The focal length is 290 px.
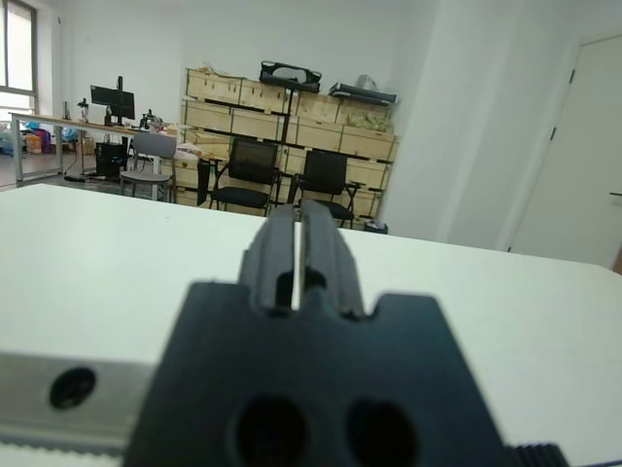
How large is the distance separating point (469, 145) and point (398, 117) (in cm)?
68.2

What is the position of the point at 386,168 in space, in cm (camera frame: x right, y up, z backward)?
(88.9, 66.0, -282.9)

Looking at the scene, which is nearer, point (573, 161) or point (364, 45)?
point (573, 161)

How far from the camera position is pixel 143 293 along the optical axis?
30.2cm

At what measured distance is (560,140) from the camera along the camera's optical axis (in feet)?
7.032

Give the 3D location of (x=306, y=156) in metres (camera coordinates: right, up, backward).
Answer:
(0.095, 0.733, -2.640)

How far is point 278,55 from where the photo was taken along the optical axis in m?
3.078

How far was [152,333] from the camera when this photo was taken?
24.8cm

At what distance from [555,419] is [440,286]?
0.241 metres

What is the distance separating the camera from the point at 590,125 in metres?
1.908

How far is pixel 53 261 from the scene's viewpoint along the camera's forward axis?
0.331 m

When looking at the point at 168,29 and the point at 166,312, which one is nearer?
the point at 166,312

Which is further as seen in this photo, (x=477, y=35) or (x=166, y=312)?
(x=477, y=35)

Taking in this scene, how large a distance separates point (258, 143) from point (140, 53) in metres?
2.059

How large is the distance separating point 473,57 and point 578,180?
4.123 ft

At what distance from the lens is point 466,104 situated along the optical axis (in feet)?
7.920

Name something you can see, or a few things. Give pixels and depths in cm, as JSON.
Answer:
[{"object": "computer monitor", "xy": [113, 101], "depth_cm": 298.8}, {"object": "closed white door", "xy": [573, 157], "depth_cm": 199.7}, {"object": "white desk", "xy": [117, 243], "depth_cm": 40.5}]

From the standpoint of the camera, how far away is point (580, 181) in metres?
1.902
